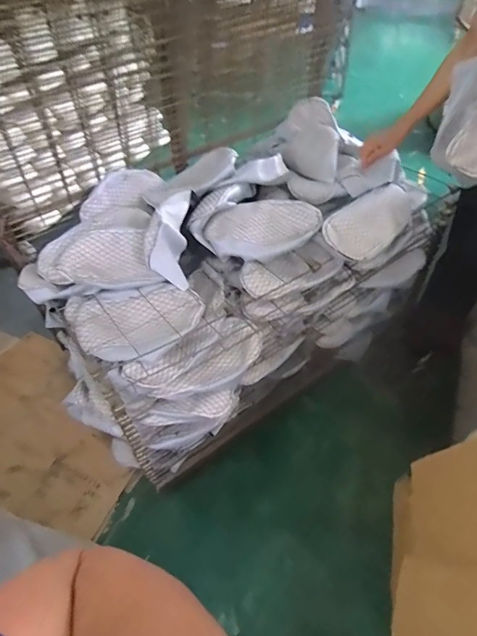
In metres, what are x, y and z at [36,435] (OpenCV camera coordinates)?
(-0.671, 0.392, 1.386)

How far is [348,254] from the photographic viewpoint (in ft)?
3.419

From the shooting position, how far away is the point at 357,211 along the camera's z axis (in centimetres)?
109.3

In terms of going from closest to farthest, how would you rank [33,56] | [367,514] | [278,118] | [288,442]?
[33,56] < [367,514] < [288,442] < [278,118]

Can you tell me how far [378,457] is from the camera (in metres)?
1.289

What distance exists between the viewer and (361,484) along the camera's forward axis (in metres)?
1.244

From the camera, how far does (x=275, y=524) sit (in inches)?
48.90

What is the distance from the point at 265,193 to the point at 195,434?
2.489ft

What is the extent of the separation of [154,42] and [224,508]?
1.302 metres

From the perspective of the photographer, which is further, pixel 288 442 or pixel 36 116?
pixel 288 442

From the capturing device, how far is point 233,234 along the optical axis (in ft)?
3.534

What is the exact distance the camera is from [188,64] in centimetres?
110.7

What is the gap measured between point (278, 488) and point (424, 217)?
3.050 ft

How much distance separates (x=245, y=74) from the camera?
4.165 feet

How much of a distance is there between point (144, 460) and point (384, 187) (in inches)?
38.72

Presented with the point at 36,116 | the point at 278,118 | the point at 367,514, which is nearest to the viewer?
the point at 36,116

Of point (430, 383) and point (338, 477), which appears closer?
point (338, 477)

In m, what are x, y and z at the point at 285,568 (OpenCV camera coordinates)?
(0.133, 0.712, 1.184)

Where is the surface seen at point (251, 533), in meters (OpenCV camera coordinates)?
(0.040, 0.639, 1.234)

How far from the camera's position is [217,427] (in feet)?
3.827

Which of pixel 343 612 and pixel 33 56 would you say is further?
pixel 343 612

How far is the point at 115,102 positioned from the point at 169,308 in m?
0.586

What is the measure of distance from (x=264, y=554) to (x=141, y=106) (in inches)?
52.13
